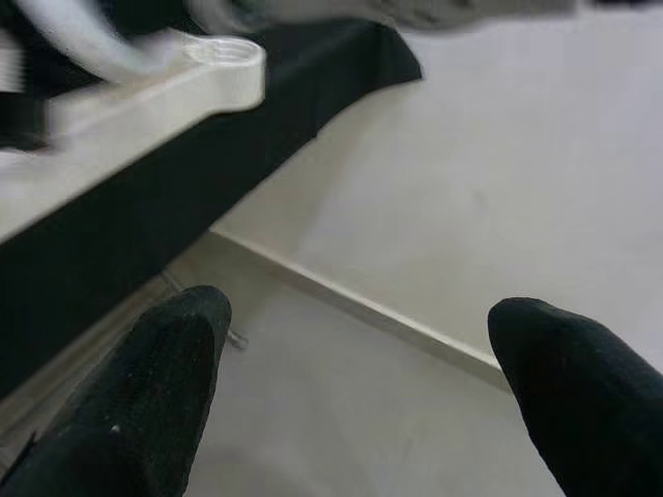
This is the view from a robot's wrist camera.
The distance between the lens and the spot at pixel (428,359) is 94.1 centimetres.
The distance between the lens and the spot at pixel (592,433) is 6.7 centimetres.
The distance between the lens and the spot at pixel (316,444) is 82.5 centimetres.
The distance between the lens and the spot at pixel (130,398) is 6.0 centimetres.
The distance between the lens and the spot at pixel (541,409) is 8.0 centimetres.
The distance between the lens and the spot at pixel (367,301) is 86.8 centimetres.
